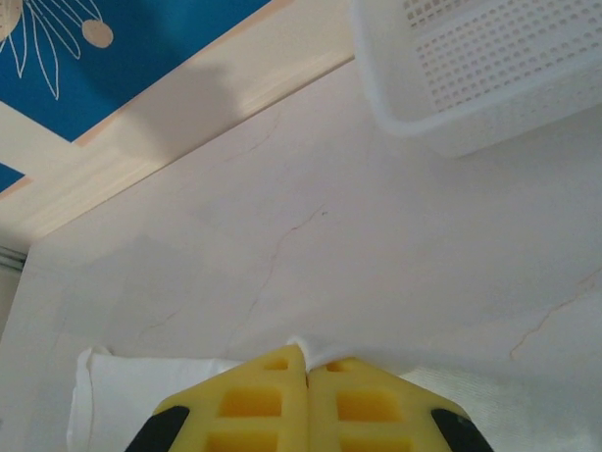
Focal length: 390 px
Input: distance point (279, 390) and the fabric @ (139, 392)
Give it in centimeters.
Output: 48.2 centimeters
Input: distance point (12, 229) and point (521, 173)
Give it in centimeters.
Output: 89.8 centimeters
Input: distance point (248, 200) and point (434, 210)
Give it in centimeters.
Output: 25.0 centimeters
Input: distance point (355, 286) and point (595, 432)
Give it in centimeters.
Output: 20.7 centimeters
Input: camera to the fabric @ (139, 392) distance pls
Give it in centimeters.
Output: 47.5 centimeters
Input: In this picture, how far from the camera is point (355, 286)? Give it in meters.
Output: 0.382 meters
